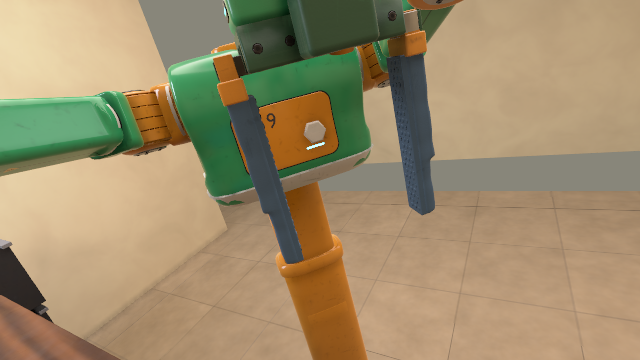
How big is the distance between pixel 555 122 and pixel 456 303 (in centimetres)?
201.6

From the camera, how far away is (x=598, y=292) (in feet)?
4.65

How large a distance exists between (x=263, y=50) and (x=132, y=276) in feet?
8.29

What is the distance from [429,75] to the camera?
116.58 inches

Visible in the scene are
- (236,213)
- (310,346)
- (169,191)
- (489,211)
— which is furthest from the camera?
(236,213)

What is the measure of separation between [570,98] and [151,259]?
135.90 inches

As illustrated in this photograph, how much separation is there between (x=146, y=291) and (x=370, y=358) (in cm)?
171.7

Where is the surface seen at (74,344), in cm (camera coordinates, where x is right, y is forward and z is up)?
(-46.7, 60.7, -31.3)

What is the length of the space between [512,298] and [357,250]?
0.92m

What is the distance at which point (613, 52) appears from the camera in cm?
230.9

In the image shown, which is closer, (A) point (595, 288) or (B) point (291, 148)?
(B) point (291, 148)

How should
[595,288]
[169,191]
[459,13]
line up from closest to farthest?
1. [595,288]
2. [169,191]
3. [459,13]

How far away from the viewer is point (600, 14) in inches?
88.94

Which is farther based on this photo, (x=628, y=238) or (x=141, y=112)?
(x=628, y=238)

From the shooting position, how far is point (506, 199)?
90.03 inches

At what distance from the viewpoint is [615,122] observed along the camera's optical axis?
97.20 inches

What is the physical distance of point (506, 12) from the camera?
2.50 meters

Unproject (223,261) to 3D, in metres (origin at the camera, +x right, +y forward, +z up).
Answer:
(-0.734, 2.426, -0.620)

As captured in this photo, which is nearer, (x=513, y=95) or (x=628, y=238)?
(x=628, y=238)

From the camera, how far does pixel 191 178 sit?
2.61 meters

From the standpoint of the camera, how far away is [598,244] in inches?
66.12

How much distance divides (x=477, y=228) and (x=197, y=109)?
6.797 ft

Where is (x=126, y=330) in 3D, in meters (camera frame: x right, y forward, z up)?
(-1.181, 1.947, -0.919)
